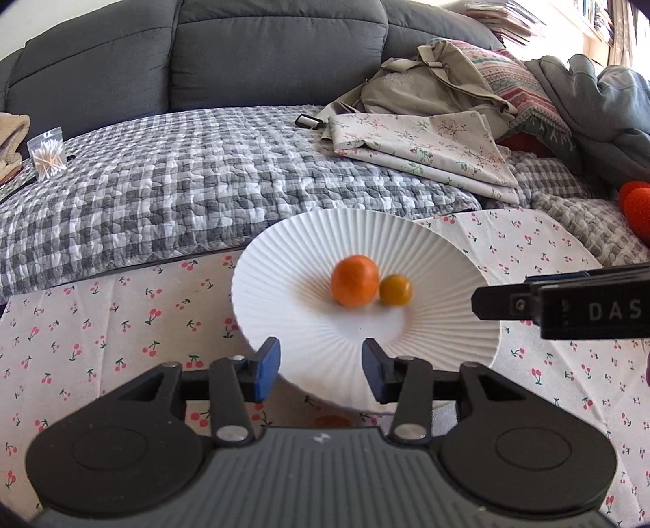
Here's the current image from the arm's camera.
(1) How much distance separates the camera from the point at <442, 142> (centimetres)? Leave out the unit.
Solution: 47.5
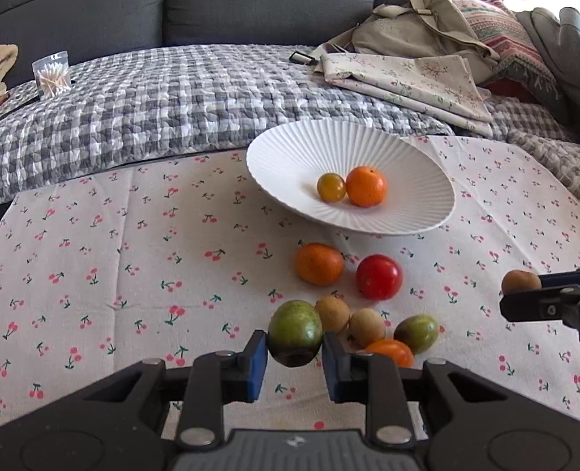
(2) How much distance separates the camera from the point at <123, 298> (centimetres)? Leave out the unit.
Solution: 24.3
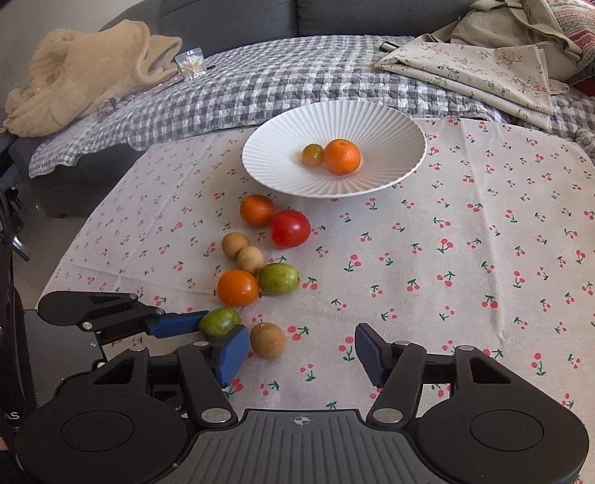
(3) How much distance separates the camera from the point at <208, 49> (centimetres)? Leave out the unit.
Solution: 87.1
